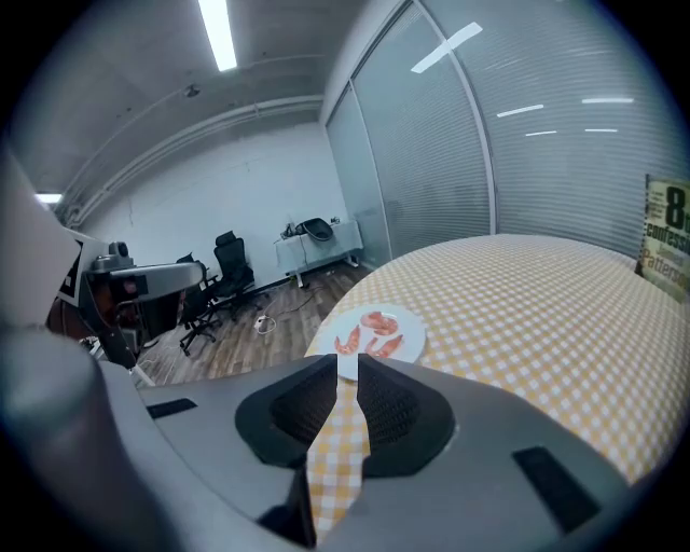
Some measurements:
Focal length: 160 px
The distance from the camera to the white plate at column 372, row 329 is 24 centimetres.
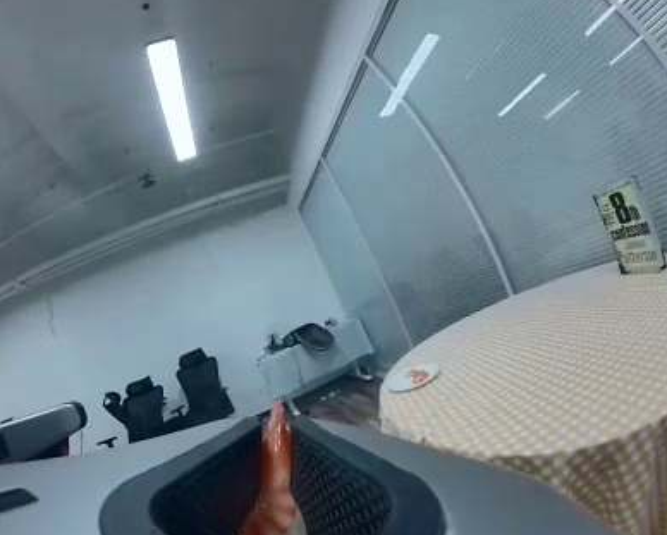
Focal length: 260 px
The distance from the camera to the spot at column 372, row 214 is 219 centimetres.
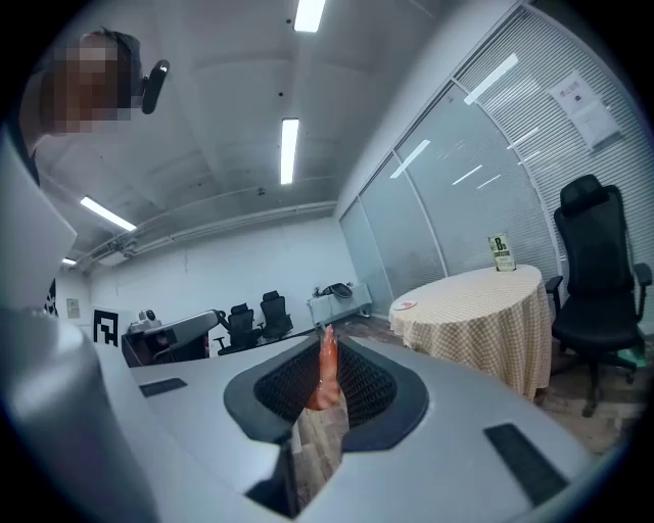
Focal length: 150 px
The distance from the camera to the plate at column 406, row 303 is 96 centimetres.
